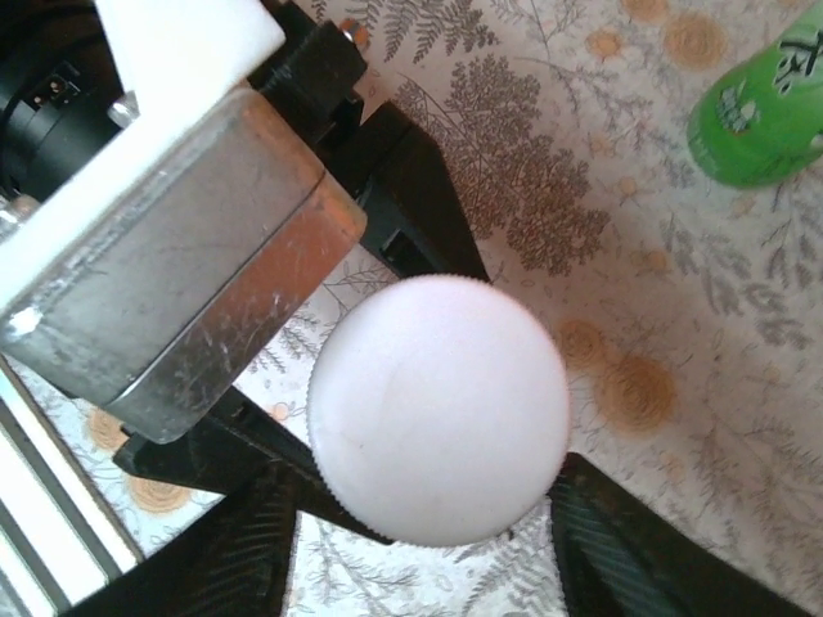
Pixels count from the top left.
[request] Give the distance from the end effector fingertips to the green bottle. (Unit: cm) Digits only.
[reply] 25.4
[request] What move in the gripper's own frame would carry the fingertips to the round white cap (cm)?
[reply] right: 0.2, up: 3.1, back: 1.4
